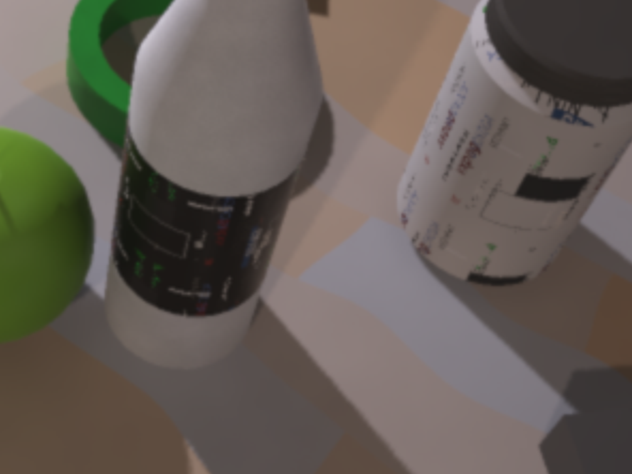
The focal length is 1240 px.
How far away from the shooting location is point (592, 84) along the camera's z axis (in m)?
0.427

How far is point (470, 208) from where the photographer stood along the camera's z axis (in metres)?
0.491

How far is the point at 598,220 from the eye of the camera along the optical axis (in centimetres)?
56.7

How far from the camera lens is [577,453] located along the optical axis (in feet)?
1.527

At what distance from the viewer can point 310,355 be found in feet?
1.628
